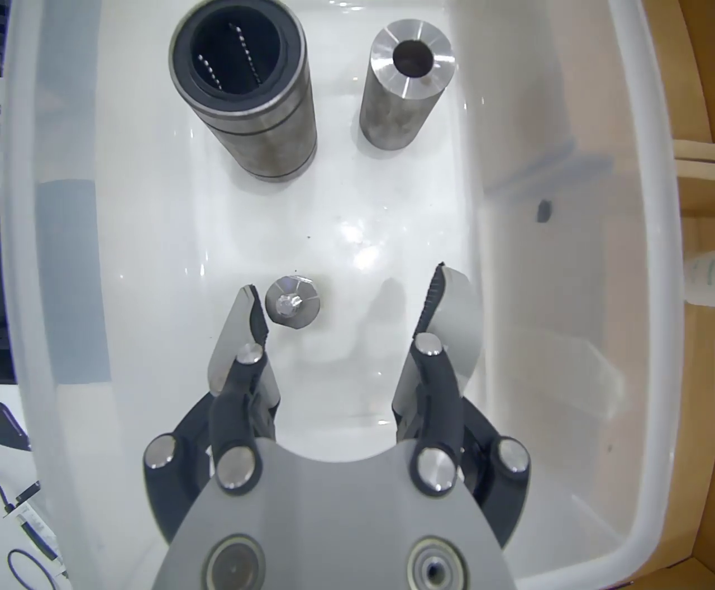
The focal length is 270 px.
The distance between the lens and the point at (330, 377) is 17.1 cm.
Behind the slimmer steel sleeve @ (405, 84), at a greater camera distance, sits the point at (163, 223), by 4.8 cm.
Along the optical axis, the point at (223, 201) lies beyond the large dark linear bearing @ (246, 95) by 6.9 cm.
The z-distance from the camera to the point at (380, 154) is 16.4 cm.
